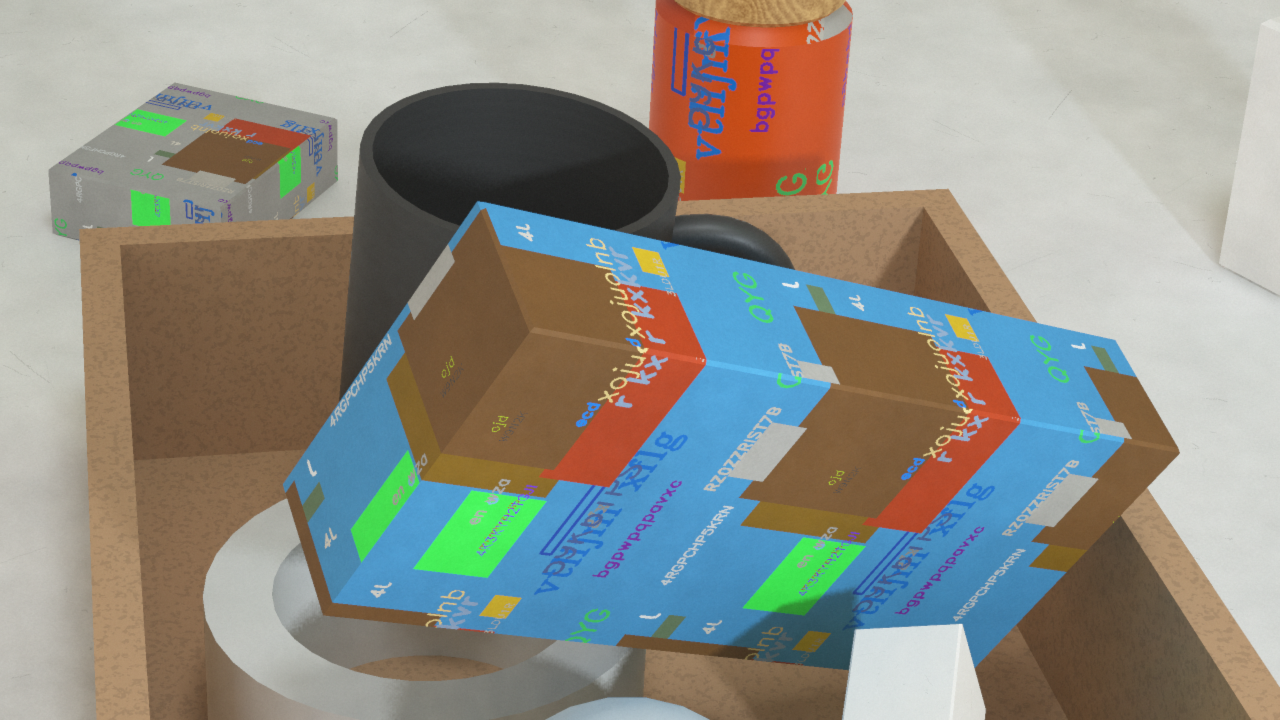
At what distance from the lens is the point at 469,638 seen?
0.71 m

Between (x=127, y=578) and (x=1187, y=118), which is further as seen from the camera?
(x=1187, y=118)

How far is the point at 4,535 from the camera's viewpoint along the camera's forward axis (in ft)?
2.49

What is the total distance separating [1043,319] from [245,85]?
1.094 feet

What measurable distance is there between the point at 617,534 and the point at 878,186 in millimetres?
443

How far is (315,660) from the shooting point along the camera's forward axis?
2.063 feet

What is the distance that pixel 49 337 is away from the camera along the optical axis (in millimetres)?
858

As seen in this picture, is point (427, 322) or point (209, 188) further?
point (209, 188)

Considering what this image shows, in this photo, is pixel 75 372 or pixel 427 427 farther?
pixel 75 372

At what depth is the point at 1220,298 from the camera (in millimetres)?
919

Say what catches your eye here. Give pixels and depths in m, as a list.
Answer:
- box (195,164): 0.914 m

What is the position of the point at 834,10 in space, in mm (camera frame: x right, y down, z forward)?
(64, -115, 879)

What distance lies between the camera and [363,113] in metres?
1.02

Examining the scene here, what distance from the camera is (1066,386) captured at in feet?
1.97

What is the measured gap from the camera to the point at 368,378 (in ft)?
1.80

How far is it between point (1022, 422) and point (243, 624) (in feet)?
0.64

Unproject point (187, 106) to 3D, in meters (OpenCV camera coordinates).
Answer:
(-0.162, -0.091, 0.955)

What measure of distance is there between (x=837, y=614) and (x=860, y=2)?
0.57 metres
